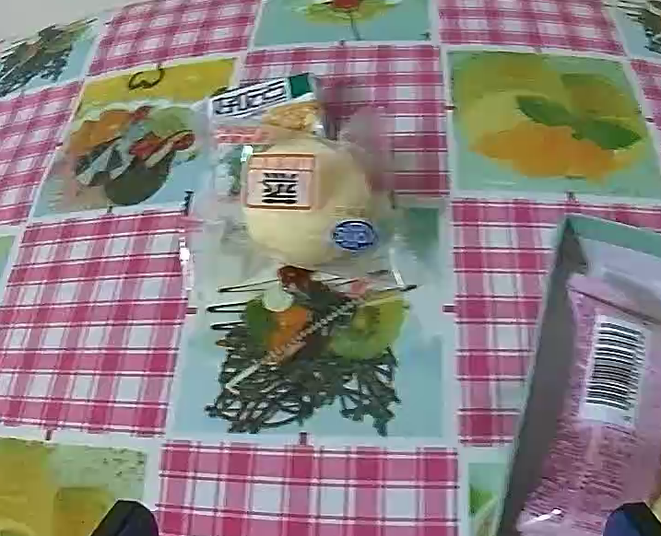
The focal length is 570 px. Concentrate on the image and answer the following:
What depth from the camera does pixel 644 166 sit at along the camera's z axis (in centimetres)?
27.2

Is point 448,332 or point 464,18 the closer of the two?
point 448,332

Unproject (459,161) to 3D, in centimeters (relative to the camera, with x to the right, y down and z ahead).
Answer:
(6.6, -5.6, 28.6)

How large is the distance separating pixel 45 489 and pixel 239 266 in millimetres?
141

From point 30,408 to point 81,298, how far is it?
63mm

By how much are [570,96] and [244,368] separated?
9.35 inches

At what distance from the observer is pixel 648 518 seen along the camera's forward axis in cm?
9.0

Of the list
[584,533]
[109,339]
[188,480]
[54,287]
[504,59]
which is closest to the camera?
[584,533]

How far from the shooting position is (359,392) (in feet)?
0.751

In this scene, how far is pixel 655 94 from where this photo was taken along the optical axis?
299mm

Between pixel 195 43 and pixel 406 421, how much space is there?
0.294 metres

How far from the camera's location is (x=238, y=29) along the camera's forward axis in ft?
1.211

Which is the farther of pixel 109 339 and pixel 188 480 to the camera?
pixel 109 339

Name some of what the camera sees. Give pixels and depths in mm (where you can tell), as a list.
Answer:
- small packet [259, 97]: 295 mm
- clear wrapper [291, 190]

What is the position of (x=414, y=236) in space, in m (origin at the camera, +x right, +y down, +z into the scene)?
(0.039, -0.015, 0.267)

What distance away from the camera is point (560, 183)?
27.2 centimetres

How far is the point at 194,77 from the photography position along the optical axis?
351mm

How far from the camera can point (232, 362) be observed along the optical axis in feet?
0.802
